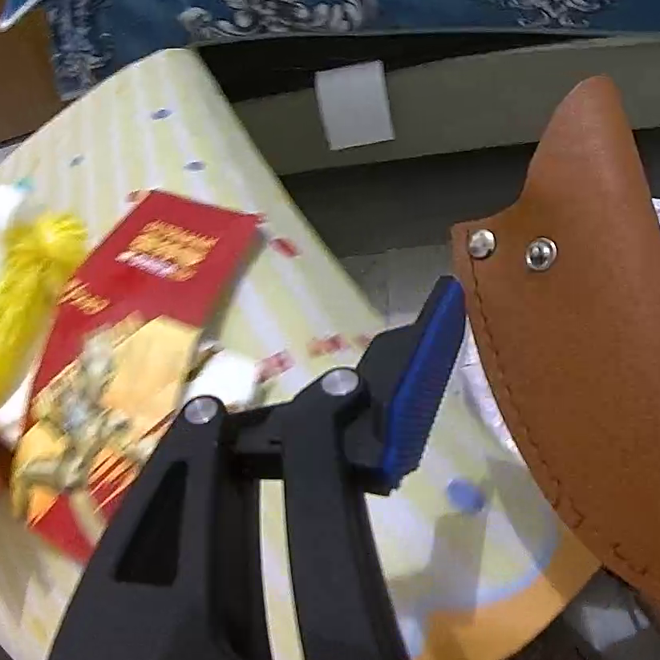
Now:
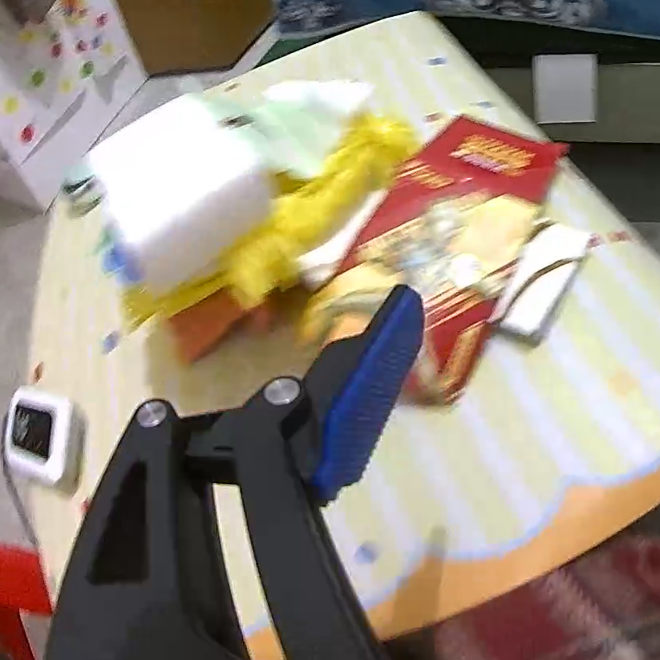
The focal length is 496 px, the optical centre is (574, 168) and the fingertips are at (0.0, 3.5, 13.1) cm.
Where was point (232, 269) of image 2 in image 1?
out of view
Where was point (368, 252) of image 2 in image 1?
[40, 406]
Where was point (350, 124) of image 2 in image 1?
[10, 242]
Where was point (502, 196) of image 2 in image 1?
[156, 319]
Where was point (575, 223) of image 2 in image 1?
[257, 338]
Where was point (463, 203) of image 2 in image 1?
[116, 334]
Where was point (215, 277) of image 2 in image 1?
out of view
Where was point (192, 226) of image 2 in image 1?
out of view
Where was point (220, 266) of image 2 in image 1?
out of view
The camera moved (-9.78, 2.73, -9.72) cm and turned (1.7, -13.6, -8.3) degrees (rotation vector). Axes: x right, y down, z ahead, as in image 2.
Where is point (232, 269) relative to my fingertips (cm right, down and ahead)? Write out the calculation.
Same point in image 1: out of view, so can't triangulate
Depth ~ 16.2 cm
Right of the camera ~ -13.8 cm
Down from the camera ~ 4.1 cm
From the fingertips = (right, down, depth) - fingertips = (-13.8, 4.1, 16.2) - (0.0, 3.5, 13.1) = (-13.8, 0.6, 3.1) cm
If I closed now, would that point be between the fingertips? no
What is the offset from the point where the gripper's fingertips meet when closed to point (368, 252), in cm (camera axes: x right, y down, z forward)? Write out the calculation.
Same point in image 1: (40, 406)
Lens distortion: too large to triangulate
Depth ~ 23.2 cm
Right of the camera ~ -10.4 cm
Down from the camera ~ 4.2 cm
From the fingertips = (right, down, depth) - fingertips = (-10.4, 4.2, 23.2) - (0.0, 3.5, 13.1) = (-10.4, 0.7, 10.1) cm
If I closed now, would that point be between the fingertips? no
